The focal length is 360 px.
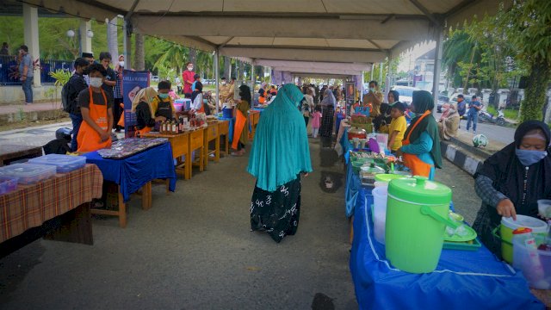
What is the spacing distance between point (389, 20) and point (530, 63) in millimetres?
5268

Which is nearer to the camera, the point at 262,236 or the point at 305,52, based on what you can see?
the point at 262,236

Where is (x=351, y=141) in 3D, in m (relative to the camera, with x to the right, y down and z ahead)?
(1.18, -0.21, 5.61)

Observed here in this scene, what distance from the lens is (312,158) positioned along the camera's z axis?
9281mm

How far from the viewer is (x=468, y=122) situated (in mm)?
18312

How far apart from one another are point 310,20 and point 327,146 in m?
5.15

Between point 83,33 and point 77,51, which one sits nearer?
point 83,33

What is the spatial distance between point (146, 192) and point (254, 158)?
178cm

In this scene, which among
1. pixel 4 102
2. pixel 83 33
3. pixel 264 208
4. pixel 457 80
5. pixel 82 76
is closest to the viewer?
pixel 264 208

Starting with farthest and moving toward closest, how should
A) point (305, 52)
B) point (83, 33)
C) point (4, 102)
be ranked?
point (83, 33), point (4, 102), point (305, 52)

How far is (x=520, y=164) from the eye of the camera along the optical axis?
2236 millimetres

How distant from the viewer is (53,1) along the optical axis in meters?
4.98

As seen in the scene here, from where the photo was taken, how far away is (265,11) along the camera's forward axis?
20.9 feet

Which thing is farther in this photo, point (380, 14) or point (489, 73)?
point (489, 73)

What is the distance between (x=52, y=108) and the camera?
1370 centimetres

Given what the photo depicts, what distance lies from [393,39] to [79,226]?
558 centimetres

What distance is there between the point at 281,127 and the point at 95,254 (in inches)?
91.6

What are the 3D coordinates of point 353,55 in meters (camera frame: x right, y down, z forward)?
(2.24, -2.86, 10.38)

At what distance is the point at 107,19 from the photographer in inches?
244

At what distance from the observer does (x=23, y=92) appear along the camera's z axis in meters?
15.4

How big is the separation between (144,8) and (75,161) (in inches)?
154

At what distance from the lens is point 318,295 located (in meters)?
3.11

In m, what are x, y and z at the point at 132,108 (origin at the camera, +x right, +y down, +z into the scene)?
(-2.40, -0.77, 6.05)
